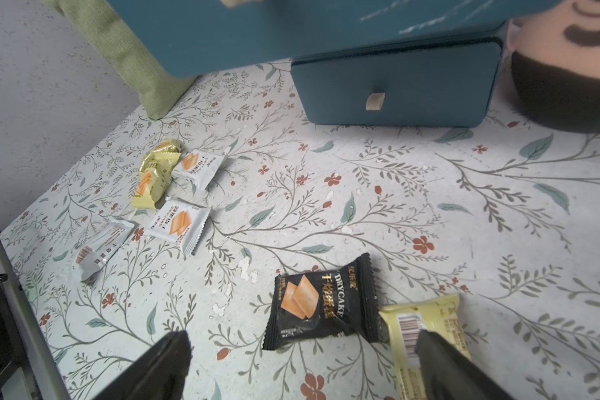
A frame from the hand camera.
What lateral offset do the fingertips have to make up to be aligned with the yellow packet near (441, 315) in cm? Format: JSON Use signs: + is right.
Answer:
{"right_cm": 8.3}
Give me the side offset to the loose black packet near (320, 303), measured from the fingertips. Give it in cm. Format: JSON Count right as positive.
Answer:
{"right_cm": 1.2}
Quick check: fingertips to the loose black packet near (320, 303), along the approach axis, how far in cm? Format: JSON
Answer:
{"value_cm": 6.9}
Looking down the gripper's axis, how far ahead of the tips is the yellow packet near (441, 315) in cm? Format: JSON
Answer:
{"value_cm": 4.7}
